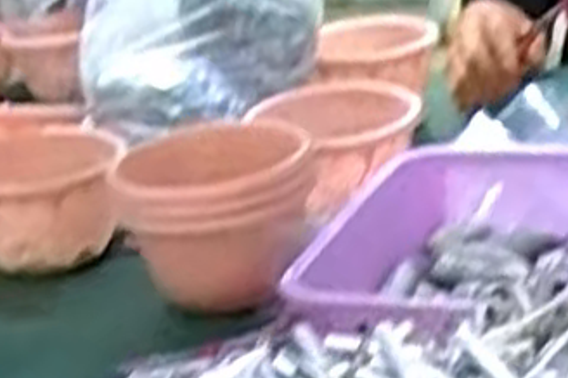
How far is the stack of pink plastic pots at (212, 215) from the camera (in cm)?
87.4
